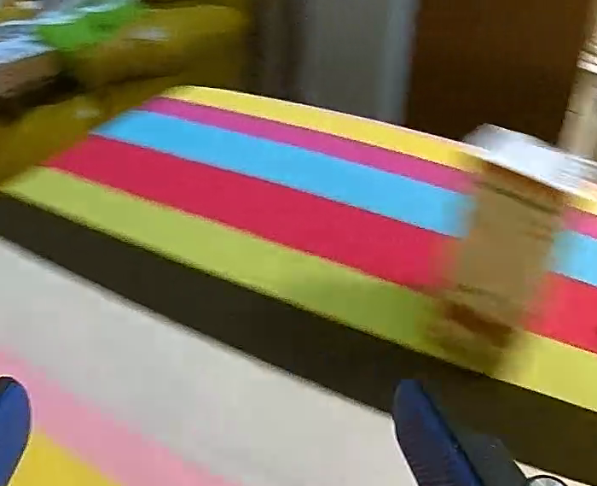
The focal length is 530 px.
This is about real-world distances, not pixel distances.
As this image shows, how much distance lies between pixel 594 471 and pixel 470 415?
69 millimetres

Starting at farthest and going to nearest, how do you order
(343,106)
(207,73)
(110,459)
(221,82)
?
(343,106) > (221,82) > (207,73) > (110,459)

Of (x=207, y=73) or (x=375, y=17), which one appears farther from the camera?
(x=375, y=17)

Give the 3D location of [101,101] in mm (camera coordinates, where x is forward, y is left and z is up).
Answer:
(1007, 399, 296)

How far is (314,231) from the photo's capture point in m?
0.33

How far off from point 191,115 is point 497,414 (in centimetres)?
37.6

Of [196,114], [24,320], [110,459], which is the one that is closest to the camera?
[110,459]

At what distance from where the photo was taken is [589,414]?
224 mm

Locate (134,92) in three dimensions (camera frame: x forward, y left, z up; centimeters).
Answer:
(98.8, 32.2, 30.3)

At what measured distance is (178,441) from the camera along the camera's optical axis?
200 mm

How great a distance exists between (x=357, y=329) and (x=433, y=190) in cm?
16.6

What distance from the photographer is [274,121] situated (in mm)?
478

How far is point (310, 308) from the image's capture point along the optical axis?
0.27 metres

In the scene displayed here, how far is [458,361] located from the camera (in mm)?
250

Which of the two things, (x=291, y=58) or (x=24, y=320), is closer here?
(x=24, y=320)

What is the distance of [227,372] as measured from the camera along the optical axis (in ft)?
0.77

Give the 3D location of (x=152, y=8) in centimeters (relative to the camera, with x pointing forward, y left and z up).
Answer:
(139.3, 40.9, 69.2)

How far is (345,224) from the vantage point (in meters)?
0.34

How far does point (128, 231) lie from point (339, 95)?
4.634ft

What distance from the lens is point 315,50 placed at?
61.95 inches

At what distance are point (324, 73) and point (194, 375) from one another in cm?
150.8

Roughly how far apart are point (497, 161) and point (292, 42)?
1641mm

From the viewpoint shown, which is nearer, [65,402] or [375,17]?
[65,402]
